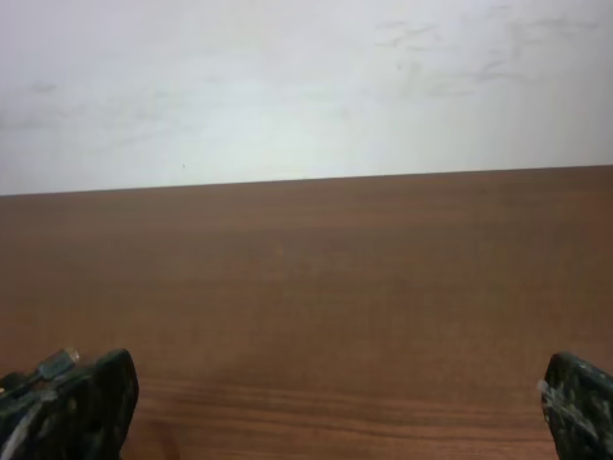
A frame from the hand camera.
> what is distance of the surface at column 448, row 207 to the camera
Give it in cm.
50.6 centimetres
> what is distance of the surface at column 171, row 406 to the camera
Give it in cm.
31.3 centimetres
> what is distance of the surface at column 134, row 173 to the camera
Give it in cm.
70.4 centimetres
